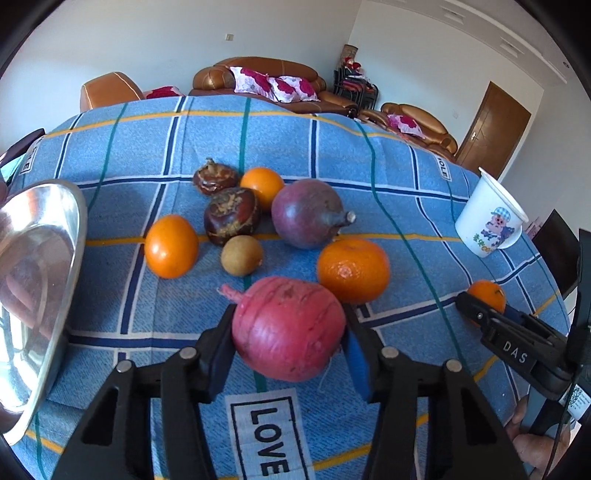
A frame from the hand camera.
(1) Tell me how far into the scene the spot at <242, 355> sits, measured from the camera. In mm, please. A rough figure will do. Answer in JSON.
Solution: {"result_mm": 88}
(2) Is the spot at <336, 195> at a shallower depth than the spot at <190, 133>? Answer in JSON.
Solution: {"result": true}
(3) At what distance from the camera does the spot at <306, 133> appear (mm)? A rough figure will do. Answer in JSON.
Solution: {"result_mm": 228}
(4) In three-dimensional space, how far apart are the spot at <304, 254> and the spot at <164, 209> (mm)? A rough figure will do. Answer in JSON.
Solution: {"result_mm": 125}
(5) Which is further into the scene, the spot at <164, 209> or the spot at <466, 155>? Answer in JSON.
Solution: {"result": "spot at <466, 155>"}
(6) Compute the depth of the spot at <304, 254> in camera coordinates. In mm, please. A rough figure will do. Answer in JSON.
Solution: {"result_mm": 171}
